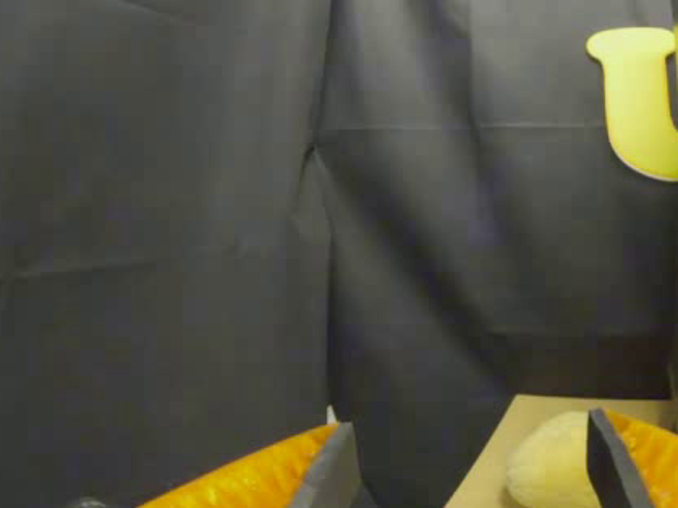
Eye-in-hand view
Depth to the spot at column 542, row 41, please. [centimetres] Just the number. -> 78.1
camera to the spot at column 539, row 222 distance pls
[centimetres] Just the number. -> 80.8
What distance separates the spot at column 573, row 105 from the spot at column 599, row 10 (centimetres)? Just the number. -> 22.1
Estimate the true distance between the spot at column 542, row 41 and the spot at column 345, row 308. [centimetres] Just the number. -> 65.8
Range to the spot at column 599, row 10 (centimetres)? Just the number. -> 73.3
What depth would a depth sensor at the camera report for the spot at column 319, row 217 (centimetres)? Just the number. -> 92.5
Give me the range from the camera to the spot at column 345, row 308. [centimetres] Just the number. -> 95.8
